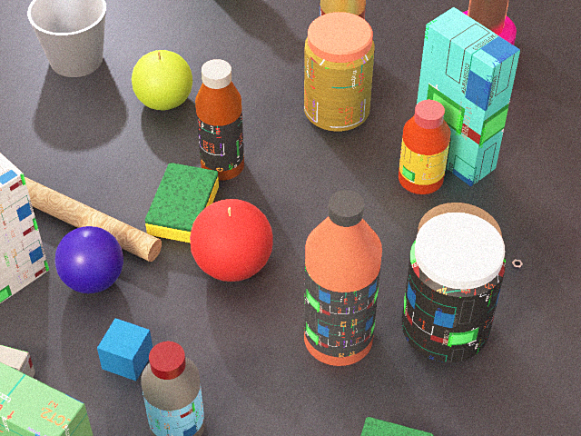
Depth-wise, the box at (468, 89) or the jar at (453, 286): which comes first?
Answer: the jar
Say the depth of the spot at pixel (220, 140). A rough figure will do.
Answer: 116 cm
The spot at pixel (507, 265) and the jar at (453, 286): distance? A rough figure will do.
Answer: 18 cm
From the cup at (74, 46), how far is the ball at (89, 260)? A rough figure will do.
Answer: 32 cm
